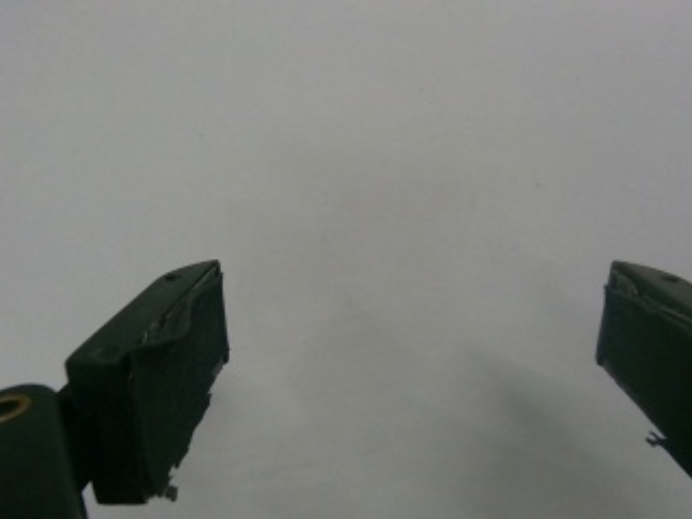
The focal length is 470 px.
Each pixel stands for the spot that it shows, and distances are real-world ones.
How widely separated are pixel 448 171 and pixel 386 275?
4.6 cm

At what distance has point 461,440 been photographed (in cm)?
11.2

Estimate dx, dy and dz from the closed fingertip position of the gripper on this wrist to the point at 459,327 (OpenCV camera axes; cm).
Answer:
(1.6, 1.2, 1.5)

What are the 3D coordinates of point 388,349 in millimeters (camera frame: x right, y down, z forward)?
(11, 24, 125)

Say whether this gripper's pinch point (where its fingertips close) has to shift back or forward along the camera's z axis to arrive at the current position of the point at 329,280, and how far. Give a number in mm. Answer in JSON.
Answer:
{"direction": "forward", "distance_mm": 24}

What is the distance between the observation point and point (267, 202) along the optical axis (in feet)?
0.496

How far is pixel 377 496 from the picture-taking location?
106 mm

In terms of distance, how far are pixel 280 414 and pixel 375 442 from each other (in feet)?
0.080

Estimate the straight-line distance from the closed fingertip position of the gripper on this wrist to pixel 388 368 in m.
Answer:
0.024

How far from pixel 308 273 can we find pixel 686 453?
0.097 m

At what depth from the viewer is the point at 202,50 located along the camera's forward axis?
0.628 ft

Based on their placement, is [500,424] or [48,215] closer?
[500,424]

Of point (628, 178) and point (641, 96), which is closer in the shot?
point (628, 178)

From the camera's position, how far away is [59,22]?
0.203 m

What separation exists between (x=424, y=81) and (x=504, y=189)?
0.058 metres

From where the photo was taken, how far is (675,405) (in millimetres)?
70

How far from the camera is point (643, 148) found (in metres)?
0.161

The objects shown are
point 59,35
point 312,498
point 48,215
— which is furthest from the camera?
point 59,35

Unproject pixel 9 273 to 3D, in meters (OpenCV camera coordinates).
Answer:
(-0.097, 0.004, 0.141)

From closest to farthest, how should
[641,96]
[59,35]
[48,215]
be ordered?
[48,215]
[641,96]
[59,35]

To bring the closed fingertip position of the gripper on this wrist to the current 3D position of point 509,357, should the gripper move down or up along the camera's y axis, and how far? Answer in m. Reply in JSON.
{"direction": "down", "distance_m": 0.020}

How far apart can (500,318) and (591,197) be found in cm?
5.7

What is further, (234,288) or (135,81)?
(135,81)

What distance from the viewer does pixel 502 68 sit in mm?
184

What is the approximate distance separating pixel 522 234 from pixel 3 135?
7.07 inches

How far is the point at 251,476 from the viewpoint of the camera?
4.31 inches

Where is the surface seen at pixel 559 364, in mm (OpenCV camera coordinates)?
(56, 28, 121)
